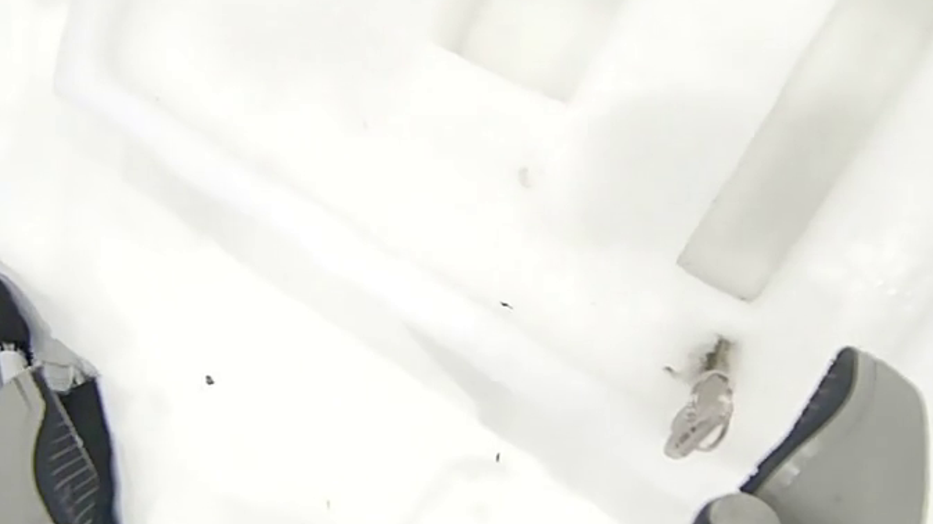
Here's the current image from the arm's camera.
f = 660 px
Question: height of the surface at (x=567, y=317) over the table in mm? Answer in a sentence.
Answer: It's 34 mm up.

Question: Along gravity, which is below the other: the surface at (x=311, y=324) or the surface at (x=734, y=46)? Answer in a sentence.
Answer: It's the surface at (x=311, y=324).

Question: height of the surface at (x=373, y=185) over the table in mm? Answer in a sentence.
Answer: It's 35 mm up.

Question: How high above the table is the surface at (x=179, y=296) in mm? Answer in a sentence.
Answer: It's 0 mm up.

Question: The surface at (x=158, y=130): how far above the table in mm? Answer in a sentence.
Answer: It's 40 mm up.

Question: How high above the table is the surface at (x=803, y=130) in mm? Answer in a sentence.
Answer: It's 30 mm up.

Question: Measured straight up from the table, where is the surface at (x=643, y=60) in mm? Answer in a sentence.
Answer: It's 29 mm up.

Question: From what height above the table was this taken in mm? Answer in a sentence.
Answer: It's 222 mm up.

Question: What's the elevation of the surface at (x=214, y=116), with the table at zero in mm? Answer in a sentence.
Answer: Its height is 36 mm.

